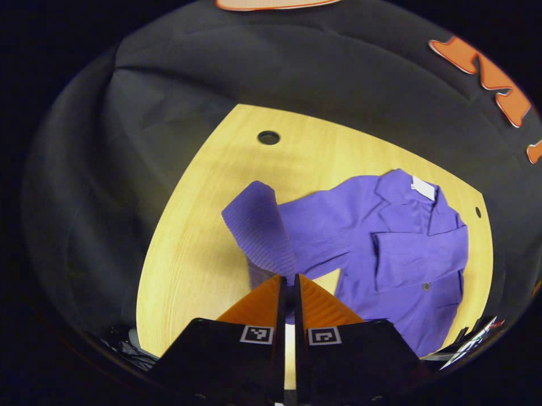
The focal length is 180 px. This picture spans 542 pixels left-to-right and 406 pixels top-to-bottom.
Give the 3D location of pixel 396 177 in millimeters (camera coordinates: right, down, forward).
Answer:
(327, -81, 390)

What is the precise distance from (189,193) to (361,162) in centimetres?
41.4

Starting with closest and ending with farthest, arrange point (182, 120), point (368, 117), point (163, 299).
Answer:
point (163, 299)
point (368, 117)
point (182, 120)

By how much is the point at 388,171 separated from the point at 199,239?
1.605 ft

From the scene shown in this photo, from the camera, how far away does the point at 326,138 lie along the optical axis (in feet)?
1.462

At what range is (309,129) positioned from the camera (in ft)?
1.500

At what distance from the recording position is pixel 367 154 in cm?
43.0

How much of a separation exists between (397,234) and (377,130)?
356 millimetres

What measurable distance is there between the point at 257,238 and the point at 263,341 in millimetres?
103

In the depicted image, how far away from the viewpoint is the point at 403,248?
11.61 inches

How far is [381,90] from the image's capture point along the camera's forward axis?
0.952 feet

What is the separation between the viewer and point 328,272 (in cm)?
27.4

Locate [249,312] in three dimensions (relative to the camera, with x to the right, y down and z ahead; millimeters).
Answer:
(-14, 72, 86)

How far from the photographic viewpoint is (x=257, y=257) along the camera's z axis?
0.151 m

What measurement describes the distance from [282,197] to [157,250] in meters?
0.265

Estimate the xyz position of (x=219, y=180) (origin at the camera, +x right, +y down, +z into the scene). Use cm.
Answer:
(-10.5, -5.1, 35.4)

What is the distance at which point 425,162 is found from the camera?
45.1cm

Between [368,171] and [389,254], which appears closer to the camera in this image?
[389,254]

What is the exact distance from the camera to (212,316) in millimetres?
228

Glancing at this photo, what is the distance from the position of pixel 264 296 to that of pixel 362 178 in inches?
14.81

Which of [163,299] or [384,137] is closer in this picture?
[163,299]

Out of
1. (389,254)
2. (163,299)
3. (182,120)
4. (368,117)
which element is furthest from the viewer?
(182,120)
